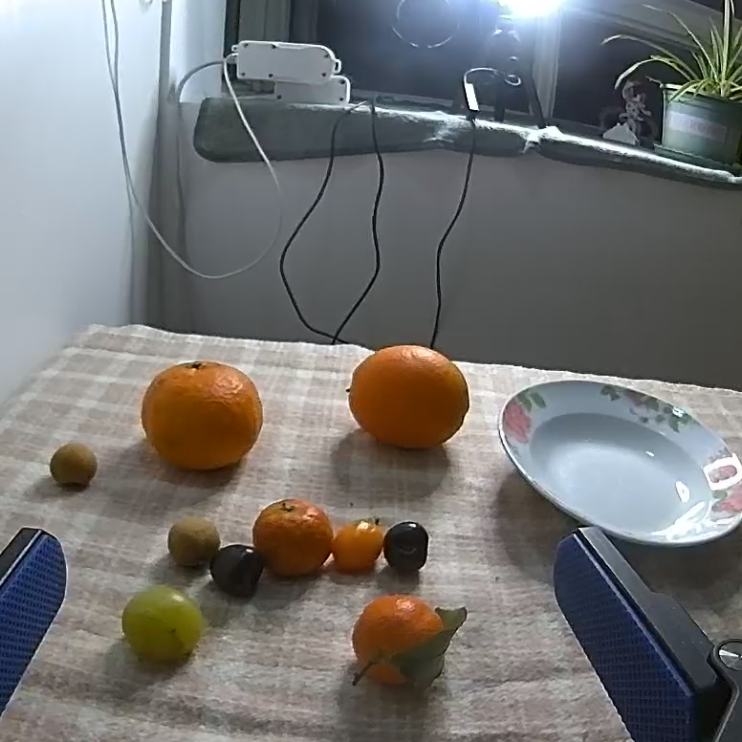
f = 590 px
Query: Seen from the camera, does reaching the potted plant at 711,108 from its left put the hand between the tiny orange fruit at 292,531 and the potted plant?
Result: yes
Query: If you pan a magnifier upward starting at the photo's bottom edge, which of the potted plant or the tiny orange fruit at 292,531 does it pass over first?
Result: the tiny orange fruit
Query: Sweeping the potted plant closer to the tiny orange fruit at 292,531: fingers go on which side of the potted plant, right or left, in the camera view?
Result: right
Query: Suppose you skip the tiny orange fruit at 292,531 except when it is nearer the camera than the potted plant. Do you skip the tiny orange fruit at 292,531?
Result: no
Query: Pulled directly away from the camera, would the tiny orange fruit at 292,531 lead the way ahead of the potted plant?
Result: no
